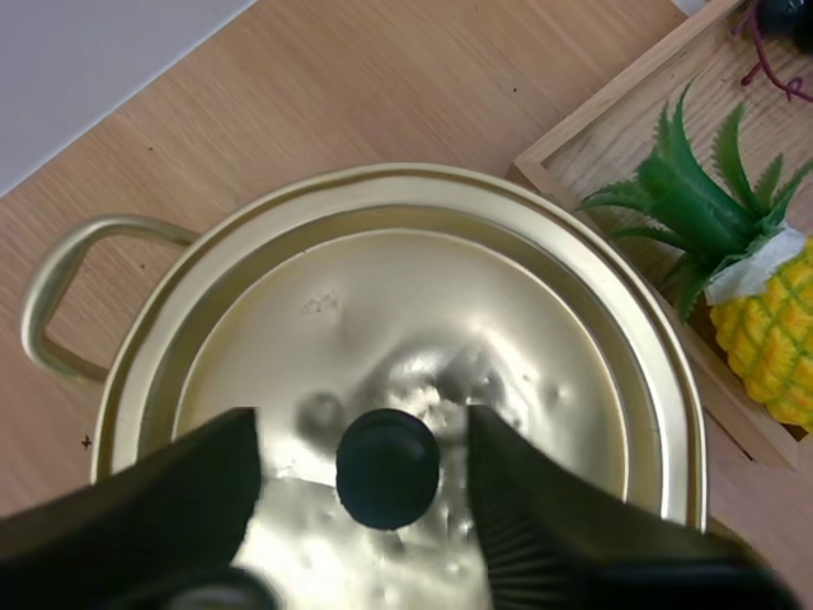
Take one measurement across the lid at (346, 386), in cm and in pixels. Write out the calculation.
Actual size ≈ 16.4 cm
Endpoints: (107, 386), (692, 386)
Size in pixels = 692 − 107 = 585 px
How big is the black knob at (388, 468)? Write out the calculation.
Actual size ≈ 2.8 cm
Endpoints: (388, 409), (388, 529)
Size in pixels = 529 − 409 = 120 px
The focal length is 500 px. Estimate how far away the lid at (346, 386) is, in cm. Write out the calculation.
Distance = focal length × actual size ÷ size in pixels = 500 × 16.4 ÷ 585 = 14.0 cm
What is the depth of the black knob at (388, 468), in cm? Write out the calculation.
Distance = focal length × actual size ÷ size in pixels = 500 × 2.8 ÷ 120 = 11.7 cm
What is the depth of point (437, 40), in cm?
23.4
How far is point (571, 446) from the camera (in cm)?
13.8
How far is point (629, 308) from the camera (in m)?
0.14
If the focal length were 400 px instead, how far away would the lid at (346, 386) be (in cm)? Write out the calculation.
Distance = focal length × actual size ÷ size in pixels = 400 × 16.4 ÷ 585 = 11.2 cm
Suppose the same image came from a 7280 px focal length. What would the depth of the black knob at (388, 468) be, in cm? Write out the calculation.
Distance = focal length × actual size ÷ size in pixels = 7280 × 2.8 ÷ 120 = 169.9 cm
